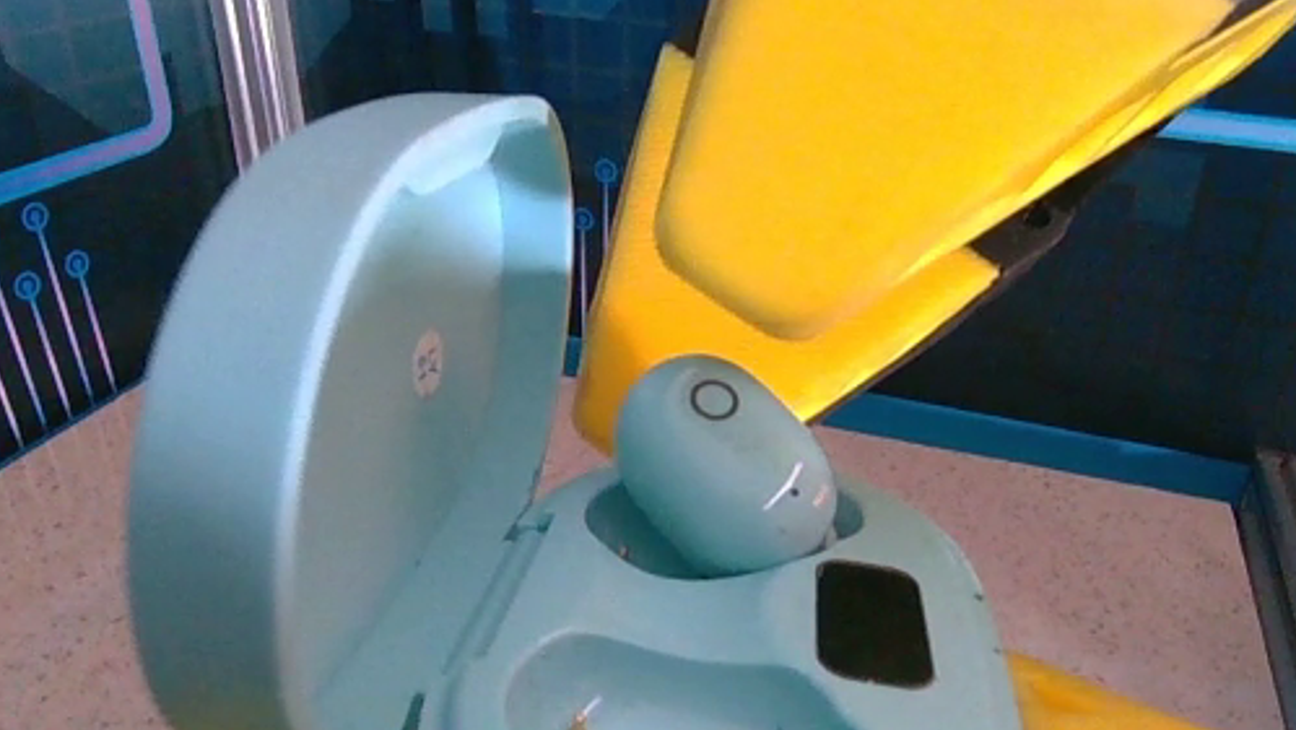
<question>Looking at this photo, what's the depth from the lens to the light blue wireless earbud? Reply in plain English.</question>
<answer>82 mm or so.</answer>
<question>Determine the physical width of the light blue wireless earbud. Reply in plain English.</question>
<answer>About 20 mm, judging by the image.</answer>
